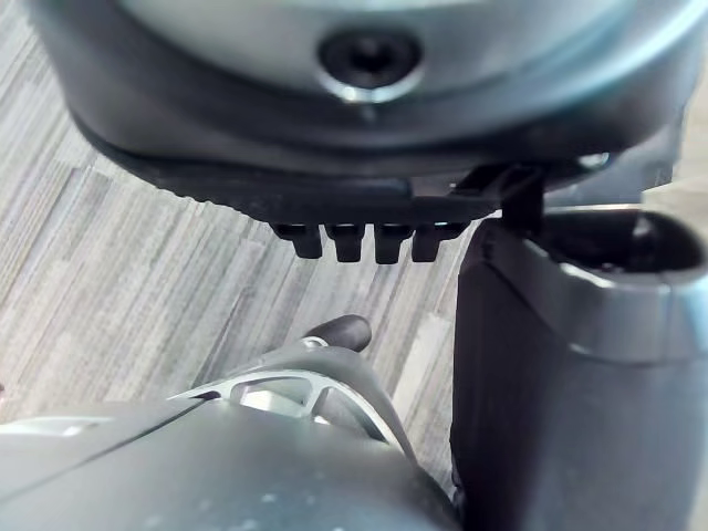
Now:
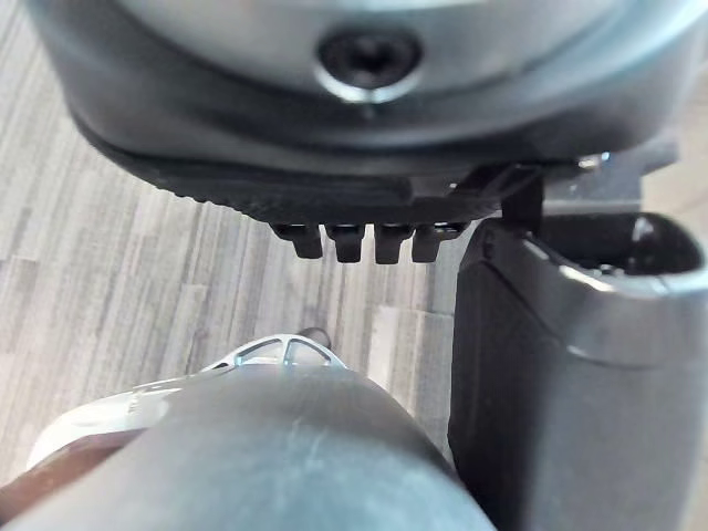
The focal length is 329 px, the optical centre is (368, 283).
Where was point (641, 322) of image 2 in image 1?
moved
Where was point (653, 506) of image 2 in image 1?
moved
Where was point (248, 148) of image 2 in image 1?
on the gripper
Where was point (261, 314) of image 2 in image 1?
[310, 289]
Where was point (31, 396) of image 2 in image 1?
[75, 307]
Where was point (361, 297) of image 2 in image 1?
[413, 299]
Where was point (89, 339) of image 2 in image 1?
[142, 267]
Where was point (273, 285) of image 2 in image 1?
[330, 264]
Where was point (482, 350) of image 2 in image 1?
on the gripper
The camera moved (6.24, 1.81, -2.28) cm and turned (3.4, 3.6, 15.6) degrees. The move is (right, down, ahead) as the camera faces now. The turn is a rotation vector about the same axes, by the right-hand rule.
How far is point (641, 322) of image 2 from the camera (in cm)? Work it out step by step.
Same point in image 1: it moved, so can't triangulate
Depth by eye ≈ 4.0 cm
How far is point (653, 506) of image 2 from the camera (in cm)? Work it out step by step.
Same point in image 1: it moved, so can't triangulate
Depth by eye ≈ 4.6 cm
